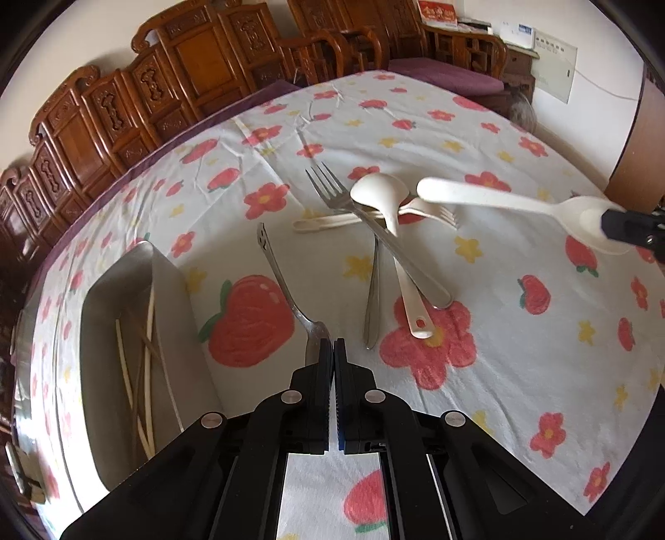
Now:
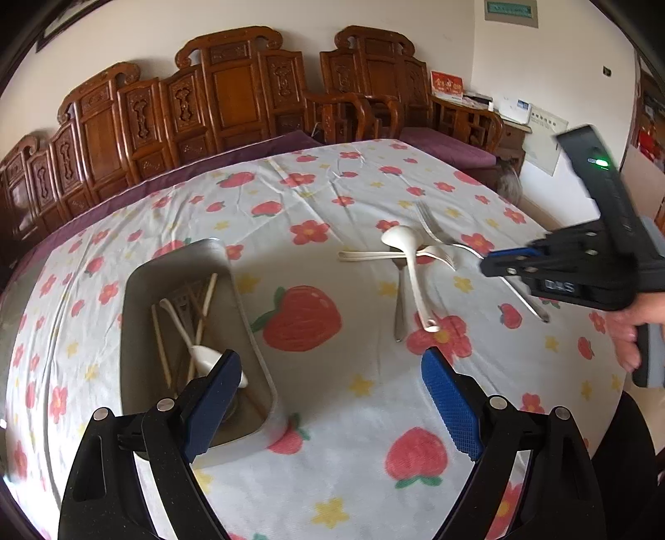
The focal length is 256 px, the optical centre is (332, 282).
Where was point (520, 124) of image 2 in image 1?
[525, 49]
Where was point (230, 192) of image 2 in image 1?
[191, 168]
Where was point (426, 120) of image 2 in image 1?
[421, 49]
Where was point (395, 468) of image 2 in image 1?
[355, 512]
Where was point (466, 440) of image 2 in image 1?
on the gripper
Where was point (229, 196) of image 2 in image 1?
[189, 173]
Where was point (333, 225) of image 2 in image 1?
[294, 184]
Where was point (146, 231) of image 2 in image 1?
[115, 233]
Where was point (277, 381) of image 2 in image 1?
[223, 404]
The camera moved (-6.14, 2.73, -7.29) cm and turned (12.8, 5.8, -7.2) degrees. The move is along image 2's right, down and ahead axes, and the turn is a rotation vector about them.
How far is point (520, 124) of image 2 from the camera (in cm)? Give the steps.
Match in image 1: (525, 49)
Lens distortion: too large to triangulate
Estimated depth: about 105.9 cm
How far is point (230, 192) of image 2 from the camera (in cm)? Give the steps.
Match in image 1: (191, 168)
Lens distortion: too large to triangulate
Estimated depth: about 44.0 cm
